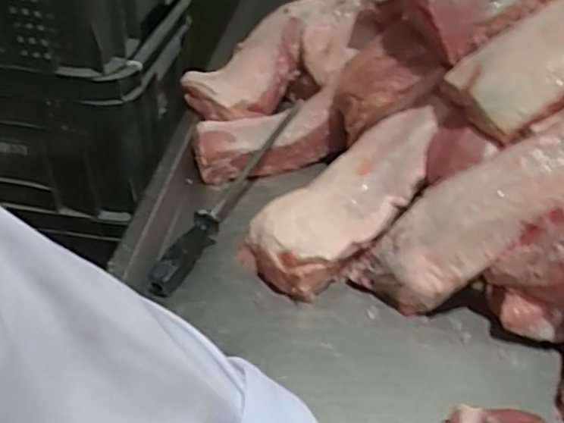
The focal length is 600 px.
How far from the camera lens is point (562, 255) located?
2.134ft

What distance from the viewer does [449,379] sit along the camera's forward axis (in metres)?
0.657

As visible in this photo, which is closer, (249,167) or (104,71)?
(104,71)

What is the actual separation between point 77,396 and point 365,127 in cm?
66.4

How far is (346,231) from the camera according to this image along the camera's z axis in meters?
0.760

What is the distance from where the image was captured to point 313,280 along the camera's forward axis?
727mm

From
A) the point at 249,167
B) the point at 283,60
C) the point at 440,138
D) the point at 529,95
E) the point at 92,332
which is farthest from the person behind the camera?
the point at 283,60

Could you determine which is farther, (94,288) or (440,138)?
(440,138)

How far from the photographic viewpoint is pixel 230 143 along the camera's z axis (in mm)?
893

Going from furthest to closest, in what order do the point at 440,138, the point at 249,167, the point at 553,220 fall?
the point at 249,167 > the point at 440,138 > the point at 553,220

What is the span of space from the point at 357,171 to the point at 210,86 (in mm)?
371

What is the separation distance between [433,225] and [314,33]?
0.535 m

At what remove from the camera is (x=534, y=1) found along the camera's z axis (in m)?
0.800

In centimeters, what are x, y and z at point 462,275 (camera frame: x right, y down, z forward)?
(20.9, 7.4, 69.5)

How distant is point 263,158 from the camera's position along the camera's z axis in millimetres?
911

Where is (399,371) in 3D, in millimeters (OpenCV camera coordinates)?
(129, 176, 661)

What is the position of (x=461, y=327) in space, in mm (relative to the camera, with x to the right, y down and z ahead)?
(213, 138, 714)

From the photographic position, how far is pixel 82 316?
0.291 metres

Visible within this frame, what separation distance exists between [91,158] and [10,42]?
18.8 cm

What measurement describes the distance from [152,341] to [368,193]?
0.538 metres

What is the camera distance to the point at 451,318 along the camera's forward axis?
0.728m

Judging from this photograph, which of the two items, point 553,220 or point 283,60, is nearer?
point 553,220

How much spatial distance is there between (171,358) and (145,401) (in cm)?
2.5
